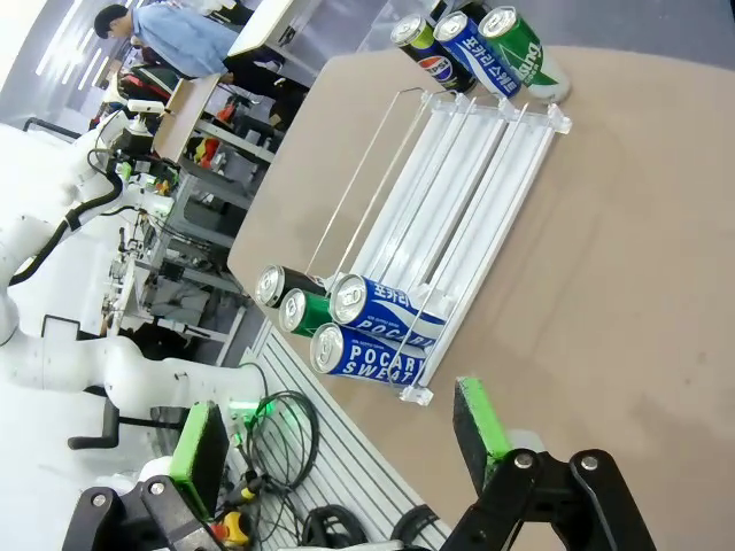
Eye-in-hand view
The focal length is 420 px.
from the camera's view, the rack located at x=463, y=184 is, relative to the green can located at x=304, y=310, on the right.
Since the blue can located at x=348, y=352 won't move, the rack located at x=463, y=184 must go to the left in the image to meet it.
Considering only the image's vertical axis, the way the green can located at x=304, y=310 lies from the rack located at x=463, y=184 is down.
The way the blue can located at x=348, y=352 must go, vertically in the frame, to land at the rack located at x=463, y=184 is up.
